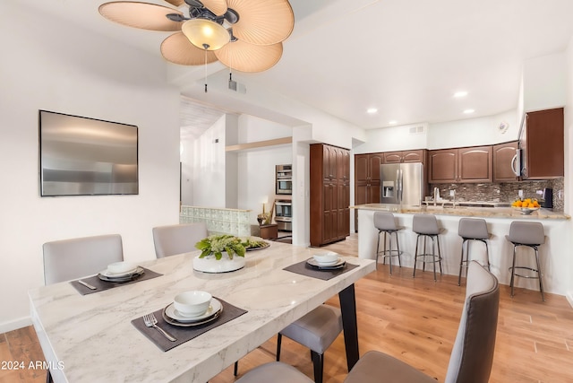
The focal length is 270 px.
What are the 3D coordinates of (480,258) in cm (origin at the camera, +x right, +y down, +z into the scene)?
(258, 90, 365)

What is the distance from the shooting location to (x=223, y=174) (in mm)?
8820

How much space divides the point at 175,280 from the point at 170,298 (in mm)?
234

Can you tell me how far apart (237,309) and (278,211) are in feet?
23.0

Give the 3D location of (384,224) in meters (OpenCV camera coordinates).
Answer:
(1.43, 0.48, 3.99)

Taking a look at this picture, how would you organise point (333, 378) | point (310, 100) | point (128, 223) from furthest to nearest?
1. point (310, 100)
2. point (128, 223)
3. point (333, 378)

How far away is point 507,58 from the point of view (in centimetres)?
325

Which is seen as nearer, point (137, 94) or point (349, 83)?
point (137, 94)

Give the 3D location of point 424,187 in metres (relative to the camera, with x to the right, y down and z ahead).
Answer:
(3.18, -0.10, 6.29)

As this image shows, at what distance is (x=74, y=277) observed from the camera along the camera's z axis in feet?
5.49

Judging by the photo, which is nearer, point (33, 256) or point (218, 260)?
point (218, 260)

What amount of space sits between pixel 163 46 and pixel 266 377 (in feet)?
6.27

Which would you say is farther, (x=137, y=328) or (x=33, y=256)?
(x=33, y=256)

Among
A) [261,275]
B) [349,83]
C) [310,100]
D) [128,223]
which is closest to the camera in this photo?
[261,275]

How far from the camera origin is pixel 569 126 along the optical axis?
2.94 metres

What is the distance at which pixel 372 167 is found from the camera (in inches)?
279

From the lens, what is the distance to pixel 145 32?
8.95 feet

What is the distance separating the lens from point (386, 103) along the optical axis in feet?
16.2

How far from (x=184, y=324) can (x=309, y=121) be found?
4.73 meters

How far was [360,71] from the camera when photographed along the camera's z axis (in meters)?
3.60

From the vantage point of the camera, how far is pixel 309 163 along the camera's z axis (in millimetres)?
5922

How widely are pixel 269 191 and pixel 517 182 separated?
5958mm

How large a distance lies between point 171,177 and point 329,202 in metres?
3.43
